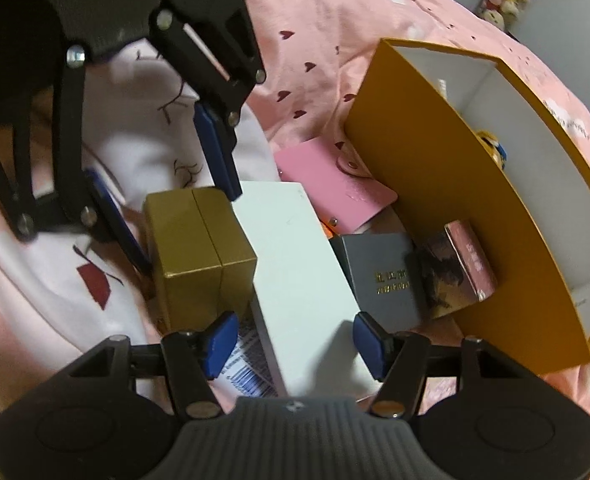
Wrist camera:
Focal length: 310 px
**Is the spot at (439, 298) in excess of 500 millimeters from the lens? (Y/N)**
N

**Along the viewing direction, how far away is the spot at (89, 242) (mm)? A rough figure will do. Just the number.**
120

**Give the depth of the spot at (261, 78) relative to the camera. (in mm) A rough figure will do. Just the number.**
152

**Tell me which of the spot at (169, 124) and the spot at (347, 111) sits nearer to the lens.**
spot at (169, 124)

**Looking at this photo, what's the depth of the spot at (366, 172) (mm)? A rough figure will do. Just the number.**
293

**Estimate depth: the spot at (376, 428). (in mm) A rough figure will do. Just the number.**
49

